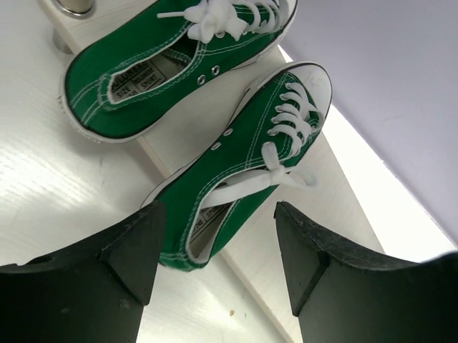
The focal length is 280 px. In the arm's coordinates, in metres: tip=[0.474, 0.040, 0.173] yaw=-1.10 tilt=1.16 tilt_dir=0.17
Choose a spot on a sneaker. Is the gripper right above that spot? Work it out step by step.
Sneaker: at (210, 196)
Going straight down, the gripper lands at: (185, 209)
Offset right in the picture ≈ 0.016 m
Offset up in the picture ≈ 0.009 m
Picture right, in the arm's axes = (cos(yaw), sin(yaw)) = (cos(-1.10), sin(-1.10)) = (0.454, -0.891)
Picture up, in the arm's axes = (-sin(yaw), cos(yaw)) = (0.891, 0.454)
Move = offset right × picture right + offset up × picture up = 0.016 × (0.454, -0.891) + 0.009 × (0.891, 0.454) = (0.015, -0.010) m
New position = tip + move = (0.474, 0.040) + (0.015, -0.010) = (0.489, 0.030) m
Length of the move = √(0.015² + (-0.010)²) = 0.018 m
Lined up (within 0.02 m)? 0.018 < 0.02, so yes
